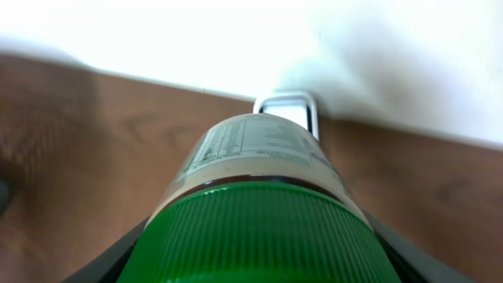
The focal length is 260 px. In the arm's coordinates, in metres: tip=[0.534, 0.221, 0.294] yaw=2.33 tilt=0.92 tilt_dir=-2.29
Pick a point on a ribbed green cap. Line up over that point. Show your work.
Ribbed green cap: at (261, 232)
Spot straight below the gripper: (248, 234)
Gap right in the image ~ 0.008 m
Gap up in the image ~ -0.006 m
Image right, in the arm's axes = (cos(yaw), sin(yaw)) = (cos(2.33), sin(2.33)) = (-0.688, 0.725)
Image up, in the arm's axes = (-sin(yaw), cos(yaw)) = (-0.725, -0.688)
Move = gap right * image right + gap up * image up = 0.008 * (-0.688, 0.725) + (-0.006) * (-0.725, -0.688) = (-0.001, 0.010) m
Target = tip + move = (0.534, 0.221) + (-0.001, 0.010) = (0.533, 0.231) m
Length of the move = sqrt((-0.001)**2 + 0.010**2) = 0.010 m
Already lined up (within 0.02 m)? 0.010 < 0.02, so yes
